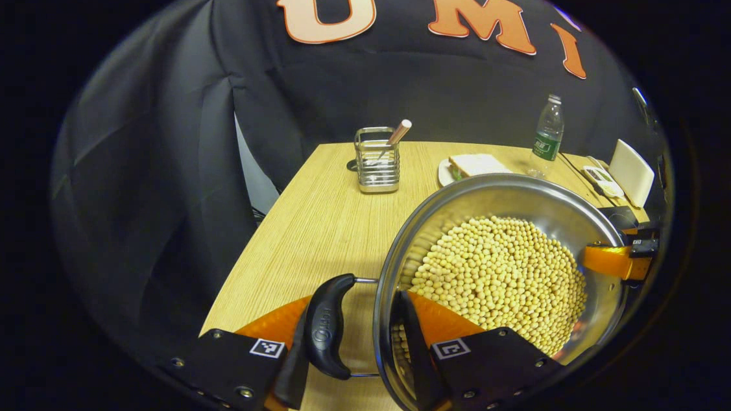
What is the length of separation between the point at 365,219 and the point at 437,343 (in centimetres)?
18.4

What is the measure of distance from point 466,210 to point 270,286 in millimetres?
203

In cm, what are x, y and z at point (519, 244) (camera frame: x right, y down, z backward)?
(15.4, 4.6, -16.2)

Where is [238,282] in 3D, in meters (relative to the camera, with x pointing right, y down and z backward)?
(-0.130, 0.092, -0.172)

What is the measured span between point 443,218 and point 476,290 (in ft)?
0.251

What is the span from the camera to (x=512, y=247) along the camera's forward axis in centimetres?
16.0

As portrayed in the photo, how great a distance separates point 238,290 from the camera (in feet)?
0.538

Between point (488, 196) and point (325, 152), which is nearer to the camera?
point (488, 196)

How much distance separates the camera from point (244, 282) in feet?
0.566

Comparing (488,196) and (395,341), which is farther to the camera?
(488,196)

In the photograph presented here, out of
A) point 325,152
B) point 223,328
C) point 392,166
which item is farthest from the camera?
point 325,152

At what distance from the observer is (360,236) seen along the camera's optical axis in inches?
8.69

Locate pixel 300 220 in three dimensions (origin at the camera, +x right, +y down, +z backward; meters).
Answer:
(-0.078, 0.021, -0.241)

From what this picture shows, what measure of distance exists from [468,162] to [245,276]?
0.338 metres

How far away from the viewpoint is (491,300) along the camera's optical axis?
0.422 ft

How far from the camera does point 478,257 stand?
15.7cm

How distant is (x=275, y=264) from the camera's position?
7.58 inches

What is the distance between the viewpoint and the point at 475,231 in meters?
0.177

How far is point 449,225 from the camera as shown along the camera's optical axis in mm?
178

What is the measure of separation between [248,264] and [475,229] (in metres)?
0.237

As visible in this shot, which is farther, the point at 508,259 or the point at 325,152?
the point at 325,152

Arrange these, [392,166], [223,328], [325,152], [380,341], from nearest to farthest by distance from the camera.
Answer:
[380,341] → [223,328] → [392,166] → [325,152]

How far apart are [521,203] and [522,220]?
23 mm
